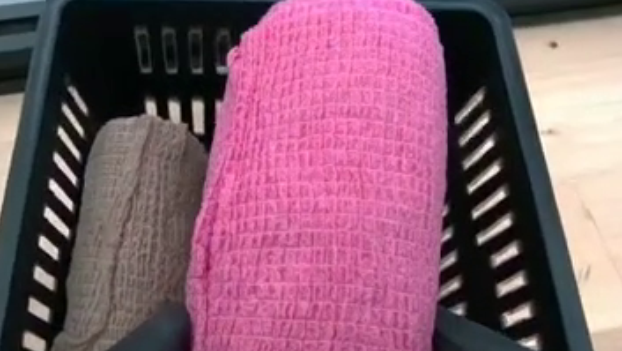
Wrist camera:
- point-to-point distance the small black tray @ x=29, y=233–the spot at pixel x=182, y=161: 36 millimeters
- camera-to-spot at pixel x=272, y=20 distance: 109 millimeters
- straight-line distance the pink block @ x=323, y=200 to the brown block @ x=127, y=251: 45 millimeters
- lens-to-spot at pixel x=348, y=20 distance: 106 millimeters
